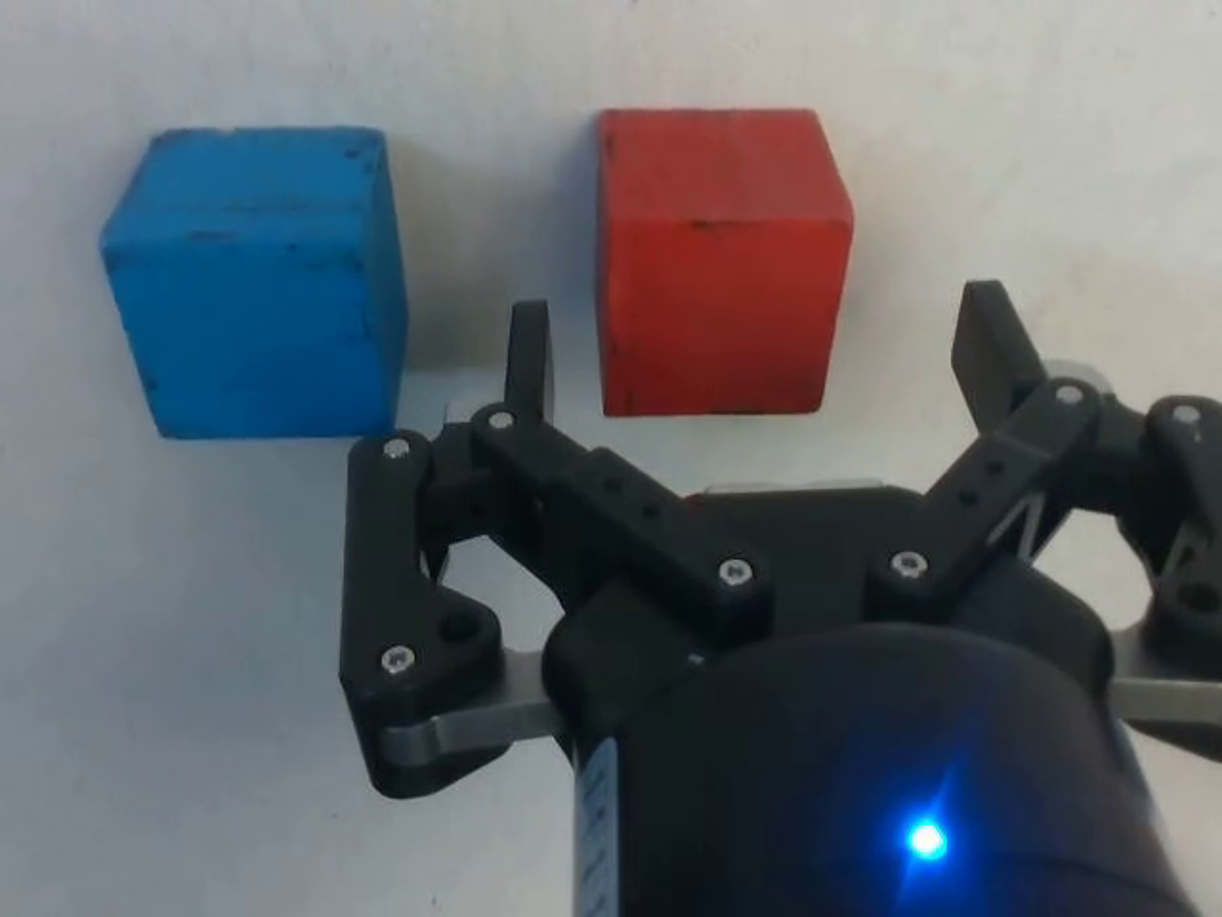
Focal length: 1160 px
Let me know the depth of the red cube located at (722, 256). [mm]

229 millimeters.

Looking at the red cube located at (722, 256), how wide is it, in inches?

Maybe 1.9 inches.

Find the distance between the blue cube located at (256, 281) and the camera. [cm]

Roughly 22.7 centimeters.

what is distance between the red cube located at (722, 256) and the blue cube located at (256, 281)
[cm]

My estimate is 9.1 centimeters.

